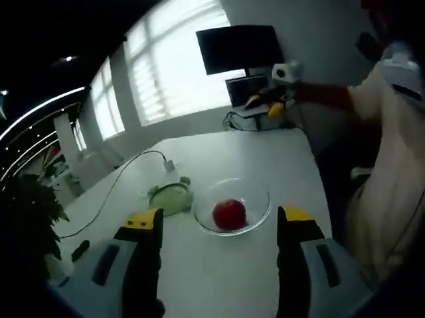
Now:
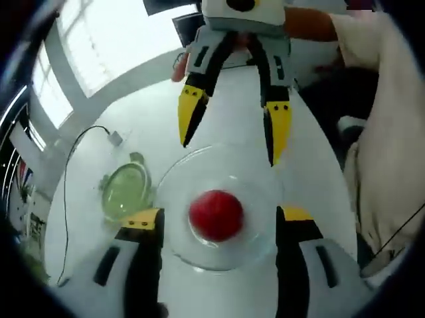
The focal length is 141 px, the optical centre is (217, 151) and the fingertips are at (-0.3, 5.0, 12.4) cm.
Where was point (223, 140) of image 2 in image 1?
[250, 176]
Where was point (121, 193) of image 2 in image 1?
[167, 199]
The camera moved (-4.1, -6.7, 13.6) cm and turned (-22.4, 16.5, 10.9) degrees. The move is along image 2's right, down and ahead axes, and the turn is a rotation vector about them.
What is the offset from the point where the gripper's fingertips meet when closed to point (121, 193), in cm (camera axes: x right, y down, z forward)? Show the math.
Same point in image 1: (167, 199)
Lens distortion: too large to triangulate
Depth ≈ 26.4 cm
Right of the camera ≈ -22.6 cm
Down from the camera ≈ 9.8 cm
Offset = (right, down, depth) − fingertips = (-22.6, 9.8, 26.4) − (-0.3, 5.0, 12.4) = (-22.3, 4.8, 14.0) cm
If I closed now, would that point be between the fingertips? no
